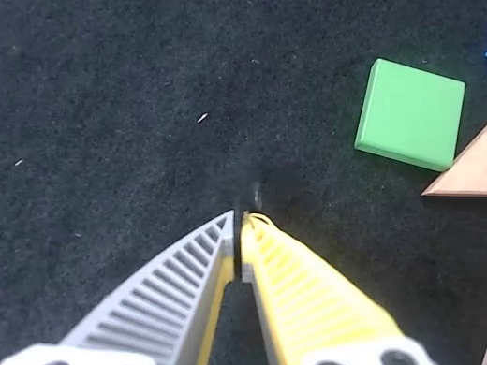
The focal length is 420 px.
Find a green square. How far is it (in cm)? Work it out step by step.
Location: (412, 106)
Edges: (364, 102), (458, 127)
Span in the image = √((458 - 364)² + (127 - 102)²) = 97 px
Physical span ≈ 3.5 cm
Depth = focal length · physical span / span in the image = 420 · 3.5 / 97 = 15.2 cm
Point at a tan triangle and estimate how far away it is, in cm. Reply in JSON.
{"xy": [485, 169], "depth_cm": 15.4}
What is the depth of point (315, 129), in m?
0.162
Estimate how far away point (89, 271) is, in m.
0.147
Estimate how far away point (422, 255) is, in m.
0.153
